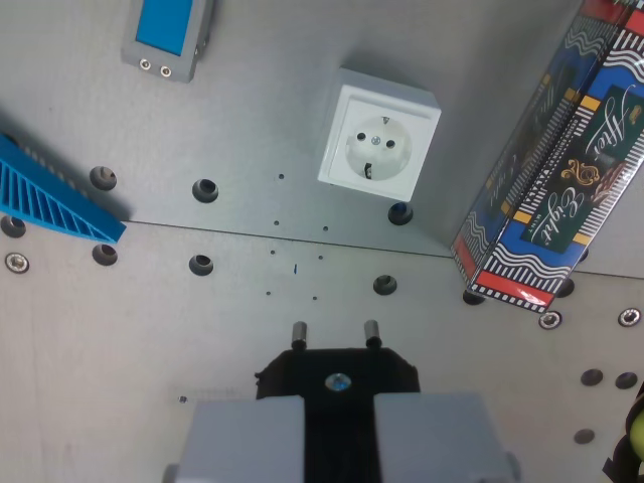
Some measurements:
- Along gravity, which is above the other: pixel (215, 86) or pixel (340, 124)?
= pixel (340, 124)
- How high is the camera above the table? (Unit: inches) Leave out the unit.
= 15.8
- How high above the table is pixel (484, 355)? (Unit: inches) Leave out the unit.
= 0.0
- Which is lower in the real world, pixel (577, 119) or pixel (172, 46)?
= pixel (172, 46)
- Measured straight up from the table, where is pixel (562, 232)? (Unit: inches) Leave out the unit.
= 2.4
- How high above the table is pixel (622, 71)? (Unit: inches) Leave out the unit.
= 2.6
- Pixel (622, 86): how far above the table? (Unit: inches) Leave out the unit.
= 2.6
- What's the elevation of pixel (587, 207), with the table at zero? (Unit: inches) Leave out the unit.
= 2.4
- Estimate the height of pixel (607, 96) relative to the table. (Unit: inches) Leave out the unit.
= 2.5
